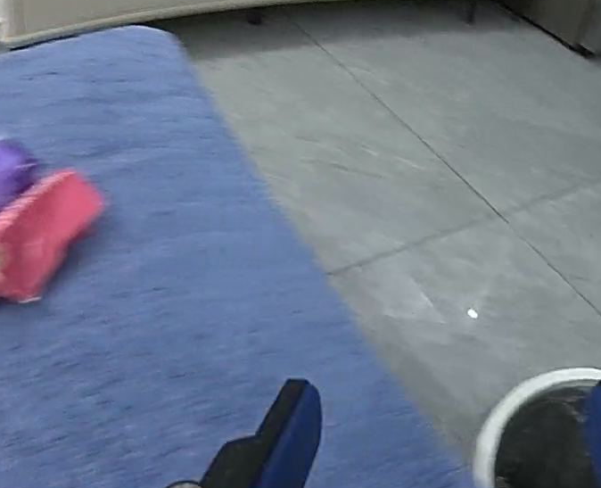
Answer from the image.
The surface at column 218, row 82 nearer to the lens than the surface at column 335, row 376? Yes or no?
no
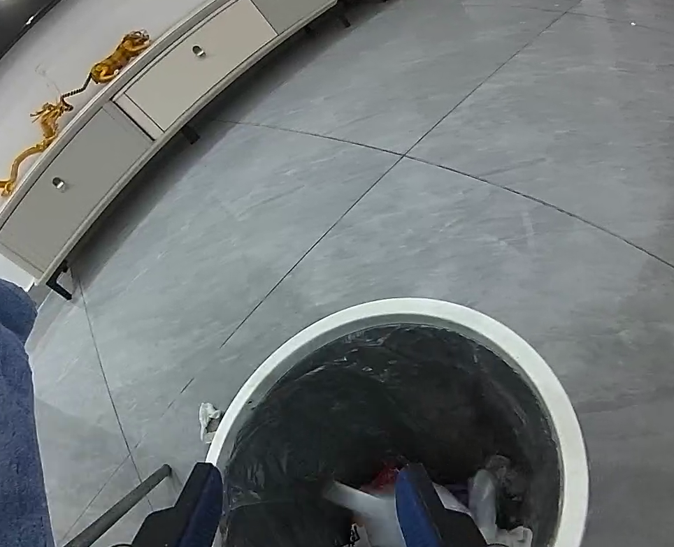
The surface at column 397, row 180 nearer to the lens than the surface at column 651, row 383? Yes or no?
no
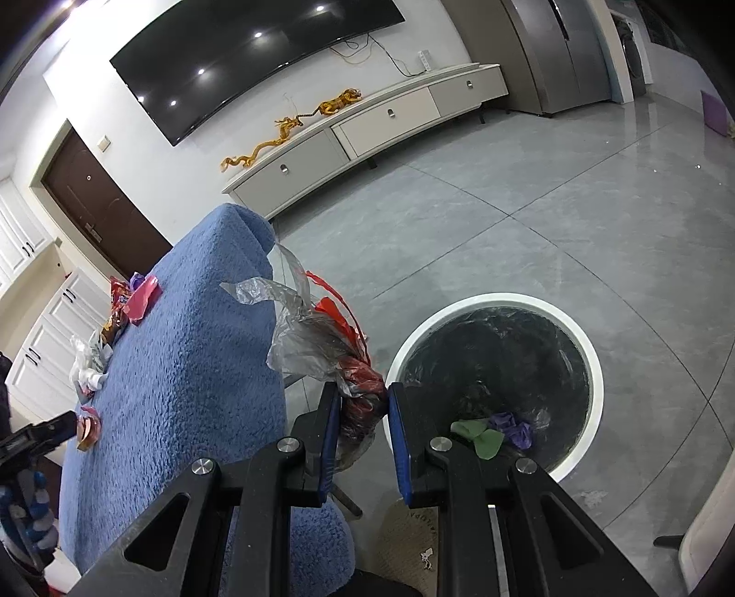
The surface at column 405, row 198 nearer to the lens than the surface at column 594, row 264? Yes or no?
no
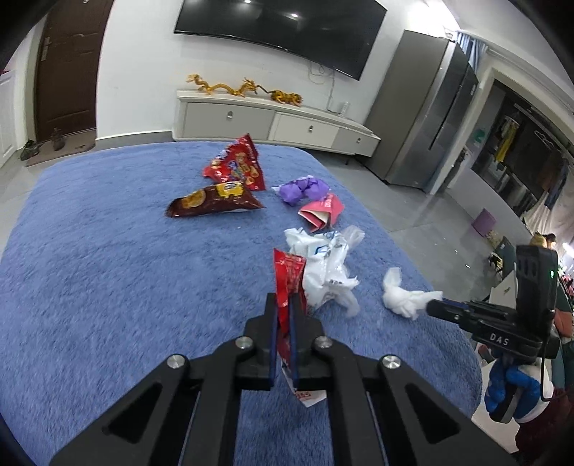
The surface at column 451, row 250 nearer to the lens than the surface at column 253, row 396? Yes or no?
no
